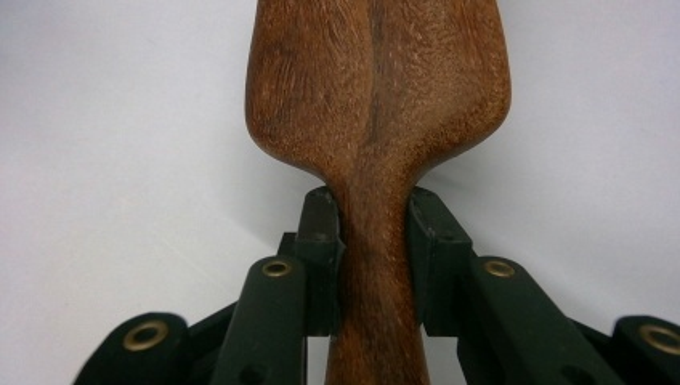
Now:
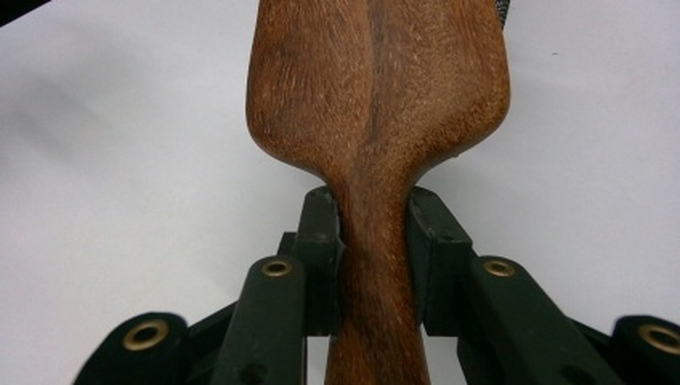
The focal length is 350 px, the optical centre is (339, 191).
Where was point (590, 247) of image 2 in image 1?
[596, 191]
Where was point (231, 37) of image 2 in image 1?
out of view
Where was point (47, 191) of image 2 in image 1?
out of view
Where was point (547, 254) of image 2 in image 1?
[545, 200]
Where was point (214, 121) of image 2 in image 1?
[140, 50]
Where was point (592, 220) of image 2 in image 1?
[599, 158]
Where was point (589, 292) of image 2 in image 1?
[593, 245]
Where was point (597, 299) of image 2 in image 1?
[602, 252]
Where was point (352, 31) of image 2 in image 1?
moved
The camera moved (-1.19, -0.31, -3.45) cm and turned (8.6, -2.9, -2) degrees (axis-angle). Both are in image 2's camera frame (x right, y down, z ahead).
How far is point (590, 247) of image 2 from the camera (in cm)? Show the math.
Same point in image 1: (596, 191)
Lens distortion: small
Corrected for the turn = (596, 191) rotated by (-8.6, 2.9, 2) degrees = (627, 255)
Disparity in x = 627 − 590 = 37 px
Pixels from centre = 627 − 339 = 288 px
Depth = (focal length × move right − pixels from centre × move ahead) ÷ disparity = (350 × (-1.19) − 288 × (-3.45)) ÷ 37 = (-416.5 − (-993.6)) ÷ 37 = 577.1 ÷ 37 = 15.6 cm
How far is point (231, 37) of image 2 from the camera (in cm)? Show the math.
Same point in image 1: out of view, so can't triangulate
Depth ≈ 30.6 cm
